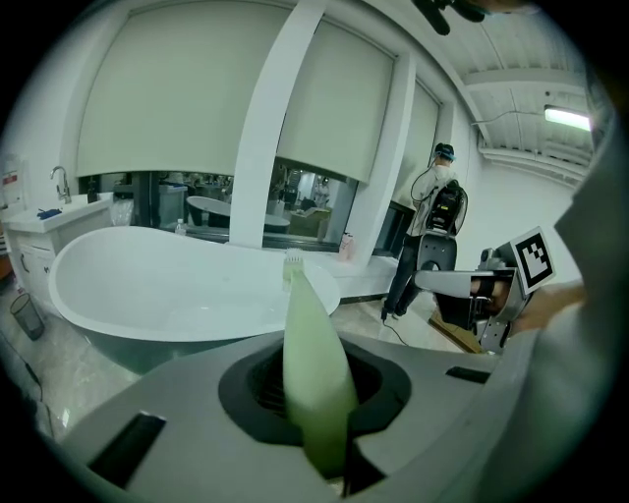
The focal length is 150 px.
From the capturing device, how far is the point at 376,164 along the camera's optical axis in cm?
105.8

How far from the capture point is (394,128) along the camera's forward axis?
875 millimetres

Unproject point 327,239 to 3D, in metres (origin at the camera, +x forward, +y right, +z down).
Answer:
(1.466, 0.132, -0.133)

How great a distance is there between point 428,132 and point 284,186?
1.70 metres

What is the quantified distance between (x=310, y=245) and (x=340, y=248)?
0.28m

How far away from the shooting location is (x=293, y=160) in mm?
918

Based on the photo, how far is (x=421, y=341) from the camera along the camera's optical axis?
3.452ft

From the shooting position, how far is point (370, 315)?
4.205 feet

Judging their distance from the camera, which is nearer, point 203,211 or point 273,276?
point 273,276

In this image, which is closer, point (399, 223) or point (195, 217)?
point (195, 217)

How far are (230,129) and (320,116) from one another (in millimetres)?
595

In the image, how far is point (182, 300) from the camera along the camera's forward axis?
24.66 inches

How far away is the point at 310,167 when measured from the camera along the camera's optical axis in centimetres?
107.3

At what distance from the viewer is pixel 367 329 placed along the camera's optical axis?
1.12m

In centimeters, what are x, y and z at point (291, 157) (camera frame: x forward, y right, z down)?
(87.1, -15.1, -62.4)

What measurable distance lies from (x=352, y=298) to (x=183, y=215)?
5.598 ft

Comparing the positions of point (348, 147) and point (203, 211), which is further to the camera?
point (203, 211)
